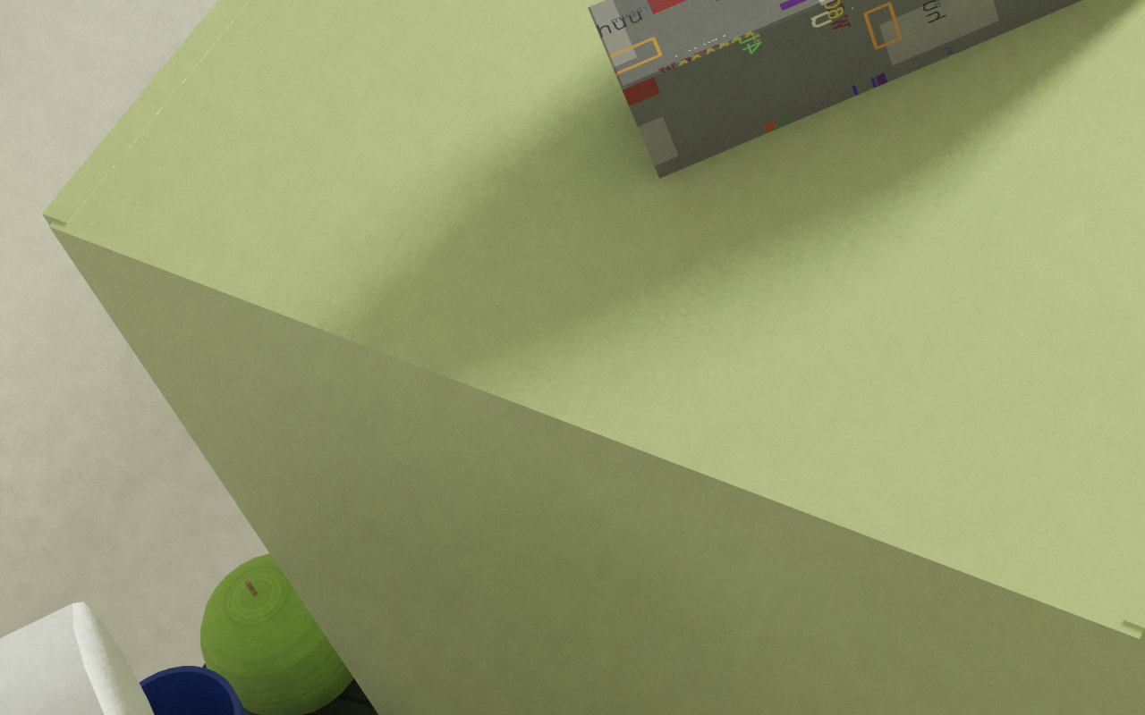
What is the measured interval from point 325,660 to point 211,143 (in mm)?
399

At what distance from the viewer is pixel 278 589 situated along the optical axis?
1402 mm

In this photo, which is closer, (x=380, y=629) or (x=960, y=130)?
(x=960, y=130)

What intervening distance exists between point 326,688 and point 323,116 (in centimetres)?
42.7

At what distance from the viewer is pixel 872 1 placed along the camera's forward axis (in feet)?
3.141

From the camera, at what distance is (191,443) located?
2.821 metres

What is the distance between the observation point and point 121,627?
271.1cm

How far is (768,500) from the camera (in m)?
0.900

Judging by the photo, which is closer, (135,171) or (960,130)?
(960,130)

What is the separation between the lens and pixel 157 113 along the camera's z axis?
1.084 metres

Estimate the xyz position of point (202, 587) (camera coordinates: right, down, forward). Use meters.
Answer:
(-0.335, 0.209, 2.711)

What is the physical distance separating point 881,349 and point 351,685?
586 mm

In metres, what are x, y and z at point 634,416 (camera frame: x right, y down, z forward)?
(0.019, 0.019, 0.933)

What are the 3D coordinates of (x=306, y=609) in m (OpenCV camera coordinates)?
(-0.124, 0.118, 1.397)

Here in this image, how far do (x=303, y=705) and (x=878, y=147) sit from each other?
54.6 cm

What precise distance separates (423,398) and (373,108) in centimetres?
11.9

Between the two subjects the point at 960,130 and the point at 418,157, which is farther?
the point at 418,157

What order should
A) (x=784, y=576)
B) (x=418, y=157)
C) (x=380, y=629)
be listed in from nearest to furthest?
1. (x=784, y=576)
2. (x=418, y=157)
3. (x=380, y=629)

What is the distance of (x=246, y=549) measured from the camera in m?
2.723

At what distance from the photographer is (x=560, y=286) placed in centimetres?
97.5

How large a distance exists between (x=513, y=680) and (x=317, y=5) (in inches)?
10.94

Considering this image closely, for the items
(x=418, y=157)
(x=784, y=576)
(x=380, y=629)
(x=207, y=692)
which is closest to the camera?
(x=784, y=576)

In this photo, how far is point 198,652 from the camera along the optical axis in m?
2.667
